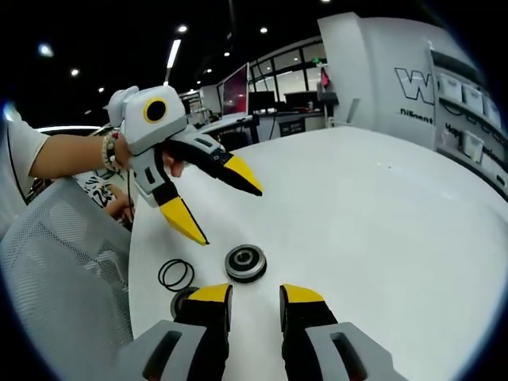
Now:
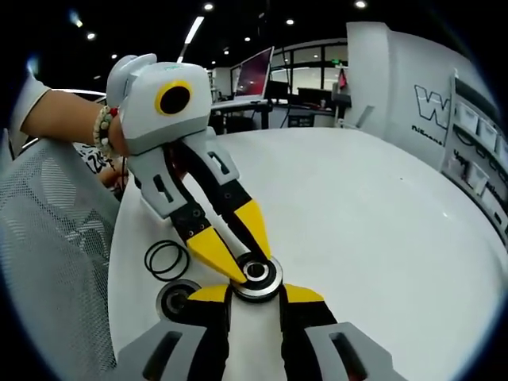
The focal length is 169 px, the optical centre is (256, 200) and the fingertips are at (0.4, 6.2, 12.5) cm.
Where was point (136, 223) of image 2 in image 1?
[147, 245]
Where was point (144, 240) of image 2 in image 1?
[156, 259]
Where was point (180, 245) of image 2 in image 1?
[186, 262]
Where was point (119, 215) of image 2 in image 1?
[132, 239]
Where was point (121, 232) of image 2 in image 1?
[135, 255]
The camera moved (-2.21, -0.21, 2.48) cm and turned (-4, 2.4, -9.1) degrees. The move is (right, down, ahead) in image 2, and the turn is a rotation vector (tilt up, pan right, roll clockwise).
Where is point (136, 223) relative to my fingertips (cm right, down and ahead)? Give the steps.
Same point in image 1: (147, 245)
Lens distortion: too large to triangulate
Depth ≈ 18.6 cm
Right of the camera ≈ -16.4 cm
Down from the camera ≈ 3.1 cm
From the fingertips = (right, down, depth) − fingertips = (-16.4, 3.1, 18.6) − (0.4, 6.2, 12.5) = (-16.8, -3.1, 6.1) cm
Between the fingers? no
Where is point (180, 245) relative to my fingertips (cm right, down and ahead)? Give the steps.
Same point in image 1: (186, 262)
Lens distortion: too large to triangulate
Depth ≈ 16.2 cm
Right of the camera ≈ -8.1 cm
Down from the camera ≈ 4.8 cm
From the fingertips = (right, down, depth) − fingertips = (-8.1, 4.8, 16.2) − (0.4, 6.2, 12.5) = (-8.5, -1.4, 3.7) cm
Between the fingers? no
